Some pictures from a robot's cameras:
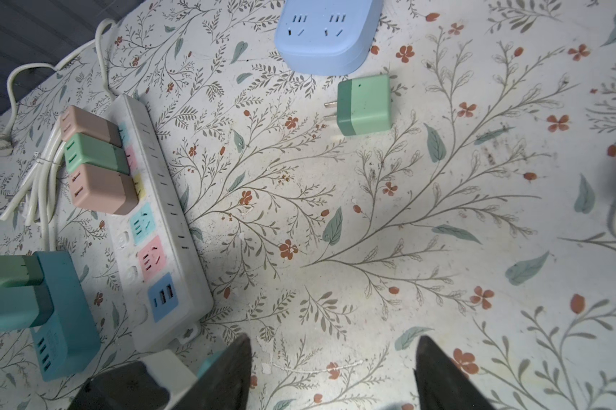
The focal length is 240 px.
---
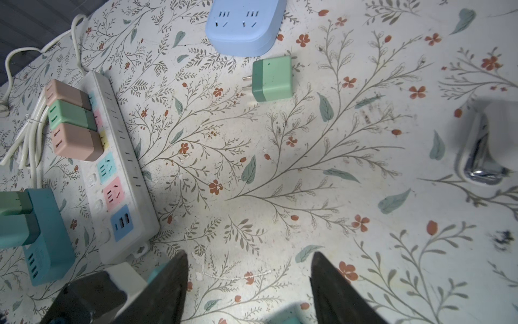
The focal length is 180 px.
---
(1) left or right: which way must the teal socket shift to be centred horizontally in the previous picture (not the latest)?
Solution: Right
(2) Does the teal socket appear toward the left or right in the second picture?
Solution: Left
